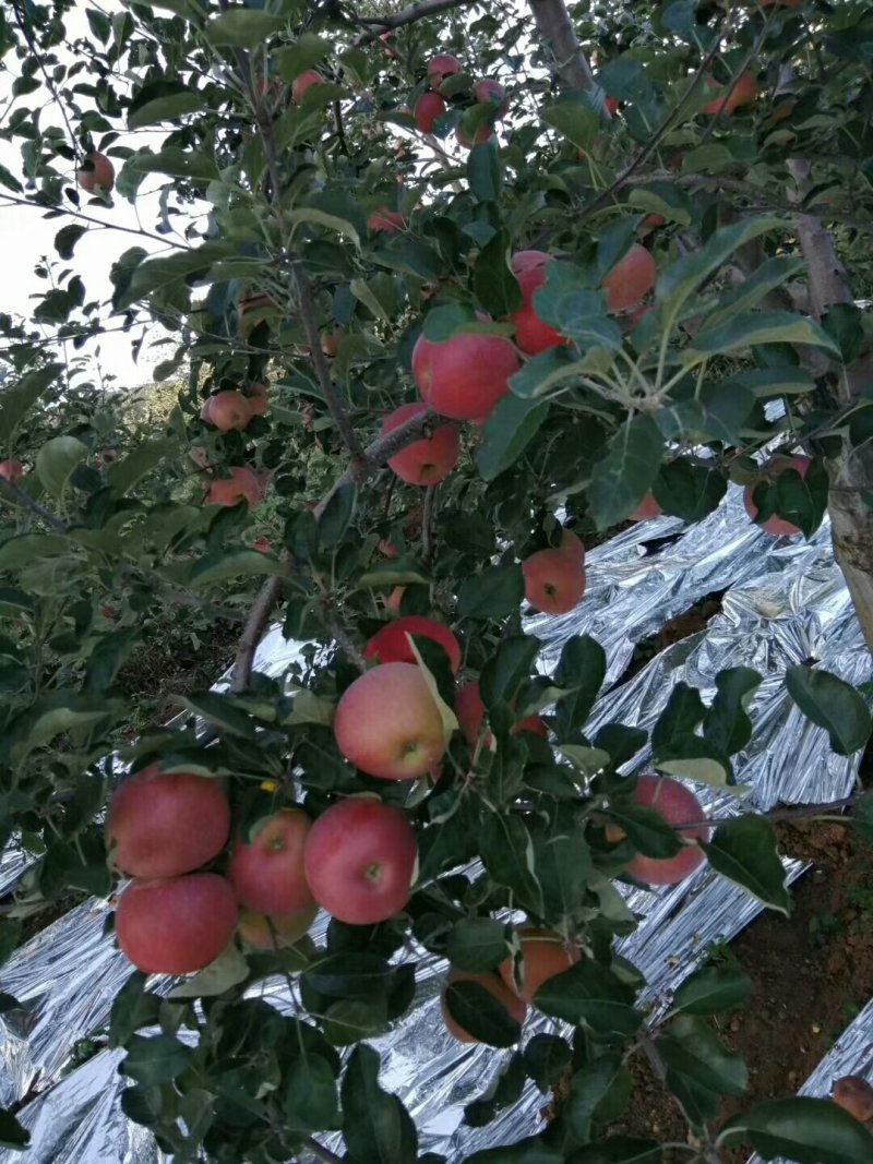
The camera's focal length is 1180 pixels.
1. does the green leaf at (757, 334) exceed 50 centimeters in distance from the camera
yes
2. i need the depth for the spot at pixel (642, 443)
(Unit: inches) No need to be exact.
31 inches
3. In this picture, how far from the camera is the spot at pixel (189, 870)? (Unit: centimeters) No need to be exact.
101 centimeters
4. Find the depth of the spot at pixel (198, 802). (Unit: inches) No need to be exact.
39 inches
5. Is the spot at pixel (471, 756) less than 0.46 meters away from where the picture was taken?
no
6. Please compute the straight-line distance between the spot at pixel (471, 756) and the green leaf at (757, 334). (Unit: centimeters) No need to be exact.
42 centimeters
